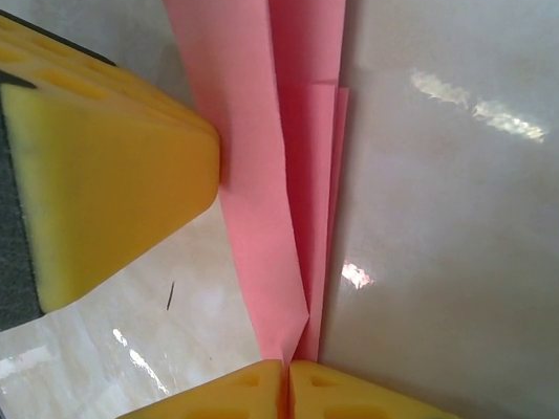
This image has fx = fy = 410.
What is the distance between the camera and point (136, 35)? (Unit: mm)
Roughly 112 millimeters
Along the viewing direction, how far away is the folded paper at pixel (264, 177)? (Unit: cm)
Roughly 8.4 centimeters
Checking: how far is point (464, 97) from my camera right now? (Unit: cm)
Roughly 6.3 centimeters
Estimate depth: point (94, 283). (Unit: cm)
Roughly 6.2 centimeters
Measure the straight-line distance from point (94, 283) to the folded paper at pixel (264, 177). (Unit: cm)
Roughly 3.8 centimeters
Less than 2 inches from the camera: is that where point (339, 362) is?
No
